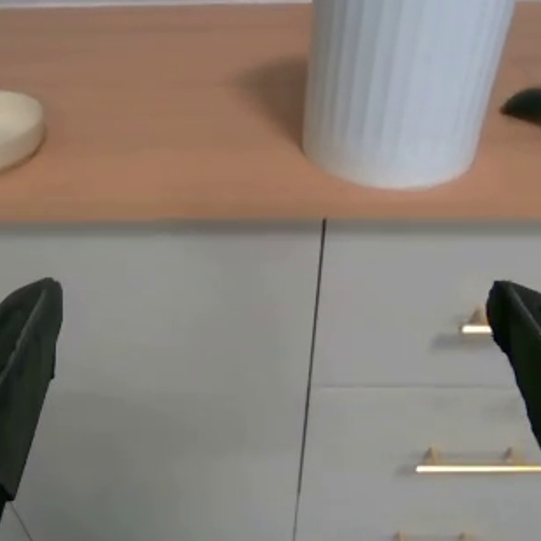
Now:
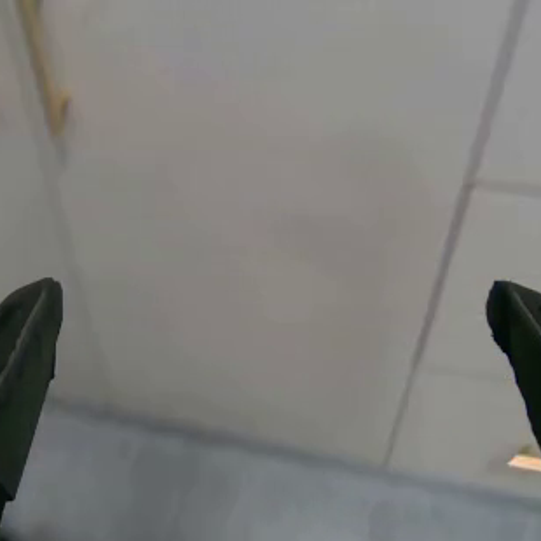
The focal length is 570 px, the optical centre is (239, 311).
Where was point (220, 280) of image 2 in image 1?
[124, 463]
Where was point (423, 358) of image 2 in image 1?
[301, 495]
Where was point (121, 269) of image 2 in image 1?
[34, 463]
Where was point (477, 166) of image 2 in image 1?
[311, 382]
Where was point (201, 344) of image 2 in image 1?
[116, 504]
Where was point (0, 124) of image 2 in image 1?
out of view
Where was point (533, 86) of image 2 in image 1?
[339, 337]
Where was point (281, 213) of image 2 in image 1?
[167, 420]
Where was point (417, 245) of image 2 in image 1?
[279, 430]
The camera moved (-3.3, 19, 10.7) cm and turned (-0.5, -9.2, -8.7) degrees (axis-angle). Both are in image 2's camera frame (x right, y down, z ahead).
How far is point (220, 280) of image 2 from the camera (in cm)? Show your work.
Same point in image 1: (124, 463)
Lens distortion: small
Corrected for the turn = (124, 463) rotated by (0.5, 9.2, 8.7) degrees = (196, 443)
Parallax in y = 443 - 280 = 163 px
Pixels from centre = 443 - 311 = 132 px
Depth = (focal length · move down - pixels from centre · move ahead) / parallax = (570 · 19 - 132 · 10.7) / 163 = (10830 - 1412.4) / 163 = 9417.6 / 163 = 57.8 cm
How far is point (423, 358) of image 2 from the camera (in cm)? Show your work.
Same point in image 1: (301, 495)
Lens distortion: small
Corrected for the turn = (301, 495) rotated by (0.5, 9.2, 8.7) degrees = (366, 509)
Parallax in y = 509 - 358 = 151 px
Pixels from centre = 509 - 311 = 198 px
Depth = (focal length · move down - pixels from centre · move ahead) / parallax = (570 · 19 - 198 · 10.7) / 151 = (10830 - 2118.6) / 151 = 8711.4 / 151 = 57.7 cm
